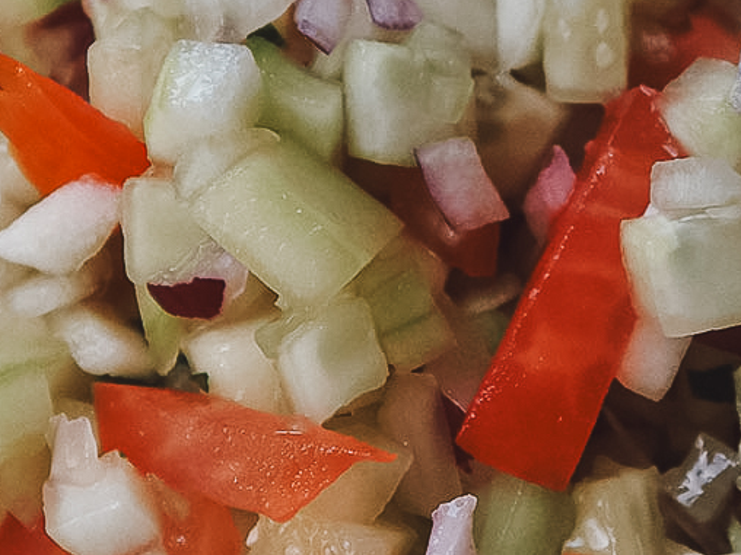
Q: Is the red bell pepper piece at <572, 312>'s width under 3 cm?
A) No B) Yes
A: B) Yes
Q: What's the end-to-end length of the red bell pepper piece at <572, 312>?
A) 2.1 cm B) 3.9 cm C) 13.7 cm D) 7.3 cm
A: B) 3.9 cm
